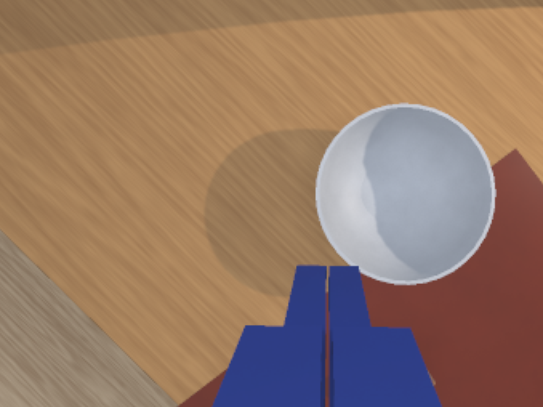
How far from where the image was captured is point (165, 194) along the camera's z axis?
361mm

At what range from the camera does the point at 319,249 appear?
34.6 cm

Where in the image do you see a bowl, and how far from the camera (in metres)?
[406, 194], 0.329 metres

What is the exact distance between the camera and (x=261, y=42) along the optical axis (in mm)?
343

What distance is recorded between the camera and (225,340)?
36.0 cm

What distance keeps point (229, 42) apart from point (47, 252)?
0.26 meters

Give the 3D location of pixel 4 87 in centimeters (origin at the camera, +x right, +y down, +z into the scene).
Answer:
(-24.9, -11.2, 37.4)

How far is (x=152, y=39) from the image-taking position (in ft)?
1.17

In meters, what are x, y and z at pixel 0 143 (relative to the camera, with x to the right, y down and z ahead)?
(-0.251, -0.058, 0.377)

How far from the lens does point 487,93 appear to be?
319 millimetres

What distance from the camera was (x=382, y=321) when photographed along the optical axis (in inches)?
13.44

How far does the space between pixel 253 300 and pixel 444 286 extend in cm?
18.1

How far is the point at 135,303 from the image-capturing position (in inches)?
14.52
